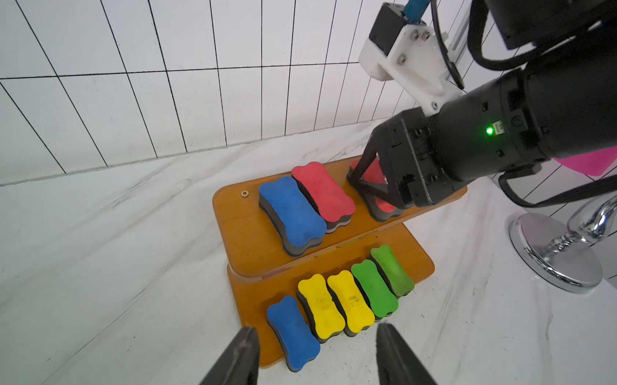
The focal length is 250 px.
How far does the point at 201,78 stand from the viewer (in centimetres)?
41.6

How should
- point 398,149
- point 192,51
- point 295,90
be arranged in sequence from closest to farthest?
point 398,149, point 192,51, point 295,90

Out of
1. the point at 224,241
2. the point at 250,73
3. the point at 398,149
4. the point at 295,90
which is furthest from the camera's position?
the point at 295,90

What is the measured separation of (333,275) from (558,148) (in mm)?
254

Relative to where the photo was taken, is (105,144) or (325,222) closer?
(325,222)

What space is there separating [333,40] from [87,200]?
490mm

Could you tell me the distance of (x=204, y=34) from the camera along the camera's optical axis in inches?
14.93

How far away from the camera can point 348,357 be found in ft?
0.961

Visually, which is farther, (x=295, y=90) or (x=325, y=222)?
(x=295, y=90)

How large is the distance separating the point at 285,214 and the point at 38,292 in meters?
0.316

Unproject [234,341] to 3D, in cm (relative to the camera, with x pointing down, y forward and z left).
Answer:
(4.7, 8.2, 2.5)

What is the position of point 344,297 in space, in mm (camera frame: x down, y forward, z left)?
(124, 307, -46)

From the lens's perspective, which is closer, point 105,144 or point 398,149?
point 398,149

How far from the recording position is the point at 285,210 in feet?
0.696

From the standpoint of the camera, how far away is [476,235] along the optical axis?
45.2 cm

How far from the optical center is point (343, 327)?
11.22 inches

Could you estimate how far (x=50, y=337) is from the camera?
10.29 inches

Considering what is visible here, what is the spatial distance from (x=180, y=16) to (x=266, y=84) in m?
0.166

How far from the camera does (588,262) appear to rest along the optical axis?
0.426m

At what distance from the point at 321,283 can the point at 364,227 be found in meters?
0.114

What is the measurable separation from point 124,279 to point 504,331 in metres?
0.516

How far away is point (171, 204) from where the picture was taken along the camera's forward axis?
388 mm

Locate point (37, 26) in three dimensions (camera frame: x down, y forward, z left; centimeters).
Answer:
(-18.4, 29.7, 32.0)
